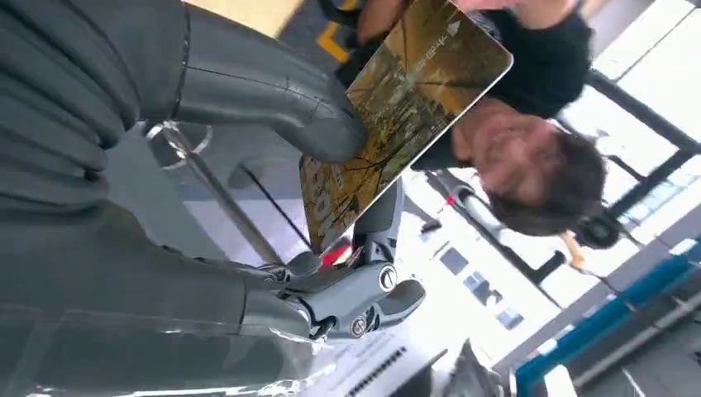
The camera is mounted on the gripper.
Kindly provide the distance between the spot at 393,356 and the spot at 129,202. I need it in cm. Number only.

459.9

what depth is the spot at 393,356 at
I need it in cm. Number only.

495.4

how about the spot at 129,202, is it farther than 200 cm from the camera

No

